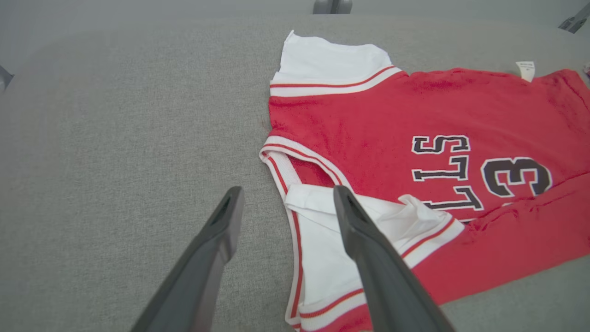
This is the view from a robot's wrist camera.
The picture puts the surface at (512, 109) at a depth of 0.27 metres.
The vector from the surface at (301, 215) to the surface at (435, 196) has a length of 0.13 metres.
From the viewpoint, the surface at (522, 172) is farther than the surface at (420, 270) by approximately 0.05 metres.
In camera coordinates, the surface at (435, 196) has a depth of 0.21 metres.
The picture puts the surface at (260, 125) at a depth of 0.23 metres.
